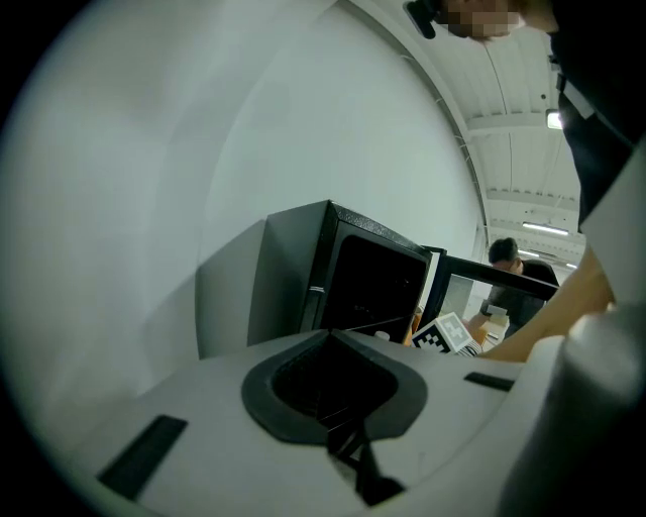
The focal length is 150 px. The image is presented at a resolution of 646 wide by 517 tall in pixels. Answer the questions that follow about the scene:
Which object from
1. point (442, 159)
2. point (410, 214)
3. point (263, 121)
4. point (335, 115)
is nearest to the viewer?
point (263, 121)

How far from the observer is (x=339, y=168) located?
1.849ft

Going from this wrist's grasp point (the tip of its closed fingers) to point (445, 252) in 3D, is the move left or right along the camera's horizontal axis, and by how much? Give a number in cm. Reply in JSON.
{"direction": "right", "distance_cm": 31.7}

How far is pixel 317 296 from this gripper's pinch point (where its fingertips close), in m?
0.08

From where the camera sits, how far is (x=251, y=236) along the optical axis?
0.45 metres

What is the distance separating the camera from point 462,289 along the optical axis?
1.055 feet

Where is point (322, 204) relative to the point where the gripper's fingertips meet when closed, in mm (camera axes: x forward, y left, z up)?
(73, 11, 119)

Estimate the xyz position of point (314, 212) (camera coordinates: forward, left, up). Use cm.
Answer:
(19.5, 1.4, 5.9)

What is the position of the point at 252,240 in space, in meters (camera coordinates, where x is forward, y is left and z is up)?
(0.453, 0.228, 0.051)

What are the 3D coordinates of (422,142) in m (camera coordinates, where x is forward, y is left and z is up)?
(0.864, -0.726, 0.854)

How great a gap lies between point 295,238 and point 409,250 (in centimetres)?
23.6

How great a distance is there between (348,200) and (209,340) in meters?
0.76

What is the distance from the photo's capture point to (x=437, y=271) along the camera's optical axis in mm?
349

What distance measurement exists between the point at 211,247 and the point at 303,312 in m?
0.38

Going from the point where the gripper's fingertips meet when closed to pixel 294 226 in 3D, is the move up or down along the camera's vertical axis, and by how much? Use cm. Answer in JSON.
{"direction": "up", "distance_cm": 10.4}

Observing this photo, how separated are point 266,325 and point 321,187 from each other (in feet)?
1.60

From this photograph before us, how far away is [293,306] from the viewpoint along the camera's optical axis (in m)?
0.21

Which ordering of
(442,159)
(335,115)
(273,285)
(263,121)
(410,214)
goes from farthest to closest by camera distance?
(442,159)
(410,214)
(335,115)
(263,121)
(273,285)

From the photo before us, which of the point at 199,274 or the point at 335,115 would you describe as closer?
the point at 199,274

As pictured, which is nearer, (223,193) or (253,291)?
(223,193)

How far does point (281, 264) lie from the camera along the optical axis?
0.28 meters

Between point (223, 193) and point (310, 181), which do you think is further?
point (310, 181)

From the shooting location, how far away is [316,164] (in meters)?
0.51

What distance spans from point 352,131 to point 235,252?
0.69 meters

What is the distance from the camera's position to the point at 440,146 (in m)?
1.05

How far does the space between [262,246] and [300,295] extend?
0.989 feet

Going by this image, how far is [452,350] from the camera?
0.540 ft
